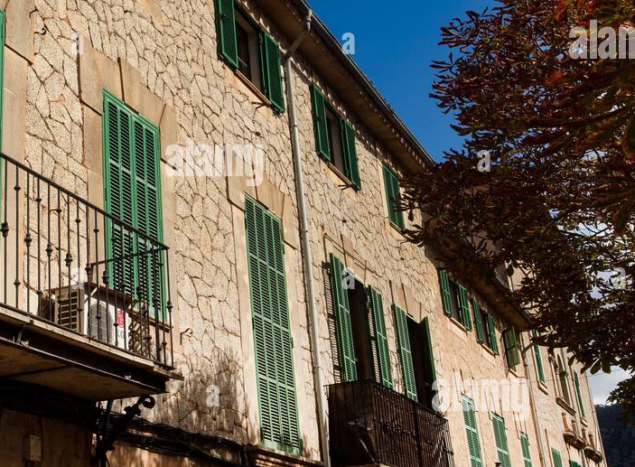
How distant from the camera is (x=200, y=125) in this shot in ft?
36.2

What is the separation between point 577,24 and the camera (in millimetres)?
6198

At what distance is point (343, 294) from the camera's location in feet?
46.1

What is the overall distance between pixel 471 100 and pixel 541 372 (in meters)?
20.5

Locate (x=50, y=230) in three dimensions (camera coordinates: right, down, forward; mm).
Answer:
(-2043, -19, 7252)

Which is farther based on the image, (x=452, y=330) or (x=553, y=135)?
(x=452, y=330)

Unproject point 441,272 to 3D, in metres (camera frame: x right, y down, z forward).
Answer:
(2.52, 0.79, 20.37)

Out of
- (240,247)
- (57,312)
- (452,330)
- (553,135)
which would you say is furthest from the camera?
(452,330)

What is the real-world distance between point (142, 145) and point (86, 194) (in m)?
1.38

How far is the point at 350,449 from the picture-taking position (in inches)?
474

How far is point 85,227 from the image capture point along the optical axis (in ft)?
26.4

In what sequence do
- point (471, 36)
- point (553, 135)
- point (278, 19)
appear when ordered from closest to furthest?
point (553, 135), point (471, 36), point (278, 19)

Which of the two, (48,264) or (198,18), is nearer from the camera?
(48,264)

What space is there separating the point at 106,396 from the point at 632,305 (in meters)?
4.58

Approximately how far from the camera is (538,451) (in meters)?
23.8

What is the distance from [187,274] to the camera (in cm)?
977

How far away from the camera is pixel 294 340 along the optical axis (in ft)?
39.4

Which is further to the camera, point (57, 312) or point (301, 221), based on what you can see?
point (301, 221)

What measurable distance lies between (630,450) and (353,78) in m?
67.0

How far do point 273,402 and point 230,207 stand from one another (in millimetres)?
2272

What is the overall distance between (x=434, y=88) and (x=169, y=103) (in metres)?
2.86

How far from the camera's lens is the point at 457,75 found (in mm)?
9388

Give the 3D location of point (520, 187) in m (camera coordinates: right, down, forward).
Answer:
(1.81, -0.42, 8.93)
